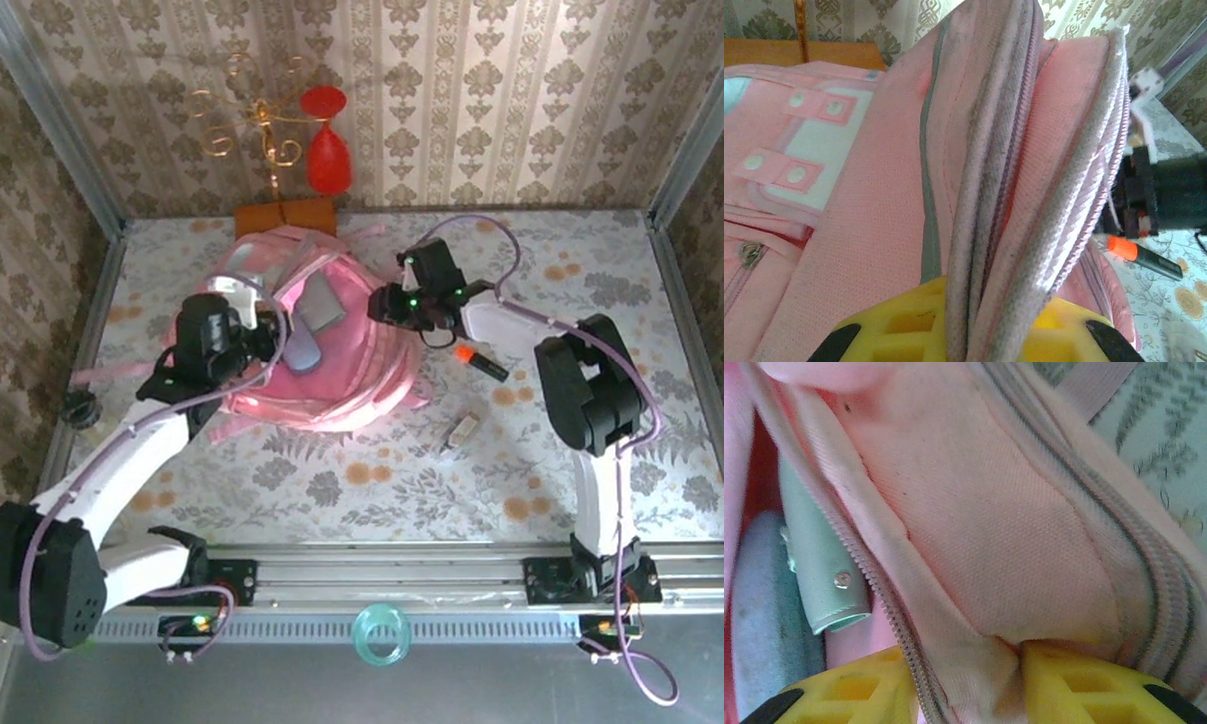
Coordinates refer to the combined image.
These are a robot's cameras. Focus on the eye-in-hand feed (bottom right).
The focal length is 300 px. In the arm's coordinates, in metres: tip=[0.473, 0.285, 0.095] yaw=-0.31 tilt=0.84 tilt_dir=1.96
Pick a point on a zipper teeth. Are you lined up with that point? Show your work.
Zipper teeth: pixel (886, 596)
Spot straight below the gripper: (971, 654)
Gap right in the image ≈ -0.004 m
Gap up in the image ≈ 0.020 m
Image right, in the arm's axes = (cos(yaw), sin(yaw)) = (cos(-0.31), sin(-0.31)) = (0.952, -0.305)
Image up, in the arm's axes = (-sin(yaw), cos(yaw)) = (0.305, 0.952)
Move = gap right × image right + gap up × image up = -0.004 × (0.952, -0.305) + 0.020 × (0.305, 0.952) = (0.002, 0.020) m
New position = tip + move = (0.473, 0.285) + (0.002, 0.020) = (0.475, 0.305) m
Length of the move = √(0.002² + 0.020²) = 0.02010 m
Lined up (within 0.02 m)? 0.02010 ≥ 0.02, so no
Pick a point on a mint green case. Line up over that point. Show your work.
Mint green case: pixel (823, 558)
Spot straight below the gripper: (971, 654)
Gap right in the image ≈ -0.042 m
Gap up in the image ≈ 0.033 m
Image right, in the arm's axes = (cos(yaw), sin(yaw)) = (cos(-0.31), sin(-0.31)) = (0.952, -0.305)
Image up, in the arm's axes = (-sin(yaw), cos(yaw)) = (0.305, 0.952)
Move = gap right × image right + gap up × image up = -0.042 × (0.952, -0.305) + 0.033 × (0.305, 0.952) = (-0.030, 0.044) m
New position = tip + move = (0.473, 0.285) + (-0.030, 0.044) = (0.443, 0.329) m
Length of the move = √((-0.030)² + 0.044²) = 0.053 m
Lined up before the move (within 0.02 m)? 0.053 ≥ 0.02, so no
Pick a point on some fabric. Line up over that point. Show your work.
Fabric: pixel (1003, 589)
Spot straight below the gripper: (971, 654)
Gap right in the image ≈ 0.022 m
Gap up in the image ≈ 0.021 m
Image right, in the arm's axes = (cos(yaw), sin(yaw)) = (cos(-0.31), sin(-0.31)) = (0.952, -0.305)
Image up, in the arm's axes = (-sin(yaw), cos(yaw)) = (0.305, 0.952)
Move = gap right × image right + gap up × image up = 0.022 × (0.952, -0.305) + 0.021 × (0.305, 0.952) = (0.027, 0.013) m
New position = tip + move = (0.473, 0.285) + (0.027, 0.013) = (0.500, 0.298) m
Length of the move = √(0.027² + 0.013²) = 0.030 m
Lined up before the move (within 0.02 m)? 0.030 ≥ 0.02, so no
